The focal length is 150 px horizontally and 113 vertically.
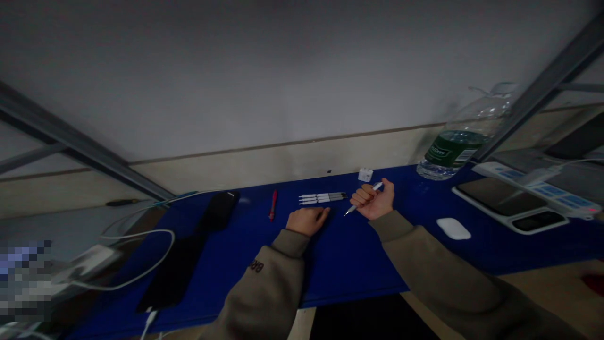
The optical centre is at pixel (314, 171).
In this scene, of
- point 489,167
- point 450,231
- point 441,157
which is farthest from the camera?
point 489,167

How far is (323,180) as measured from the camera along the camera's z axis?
22.75 inches

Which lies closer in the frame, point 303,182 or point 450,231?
point 450,231

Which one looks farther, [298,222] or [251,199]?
[251,199]

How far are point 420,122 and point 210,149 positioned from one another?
1.952ft

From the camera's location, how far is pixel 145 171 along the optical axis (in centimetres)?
46.0

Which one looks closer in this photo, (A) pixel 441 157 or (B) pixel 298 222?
(B) pixel 298 222

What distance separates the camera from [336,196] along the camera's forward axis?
0.465 m

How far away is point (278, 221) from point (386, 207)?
10.89 inches

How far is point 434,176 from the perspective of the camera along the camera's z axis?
1.642 ft

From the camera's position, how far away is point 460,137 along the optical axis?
43.8cm

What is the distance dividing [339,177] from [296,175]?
170mm

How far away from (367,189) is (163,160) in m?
0.565

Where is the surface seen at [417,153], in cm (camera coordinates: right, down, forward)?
(36.5, -8.7, 54.7)

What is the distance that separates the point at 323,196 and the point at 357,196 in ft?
0.408

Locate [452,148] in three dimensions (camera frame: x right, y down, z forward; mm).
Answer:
(399, -90, 447)

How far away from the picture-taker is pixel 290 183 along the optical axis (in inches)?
21.64

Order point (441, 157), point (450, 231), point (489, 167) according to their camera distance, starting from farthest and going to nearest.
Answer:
point (489, 167) > point (441, 157) > point (450, 231)

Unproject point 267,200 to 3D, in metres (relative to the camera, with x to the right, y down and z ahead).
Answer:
(-0.148, 0.117, 0.485)

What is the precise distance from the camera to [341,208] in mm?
420

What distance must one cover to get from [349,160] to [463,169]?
0.419 metres

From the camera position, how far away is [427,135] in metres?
0.475

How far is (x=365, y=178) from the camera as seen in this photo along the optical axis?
1.656ft
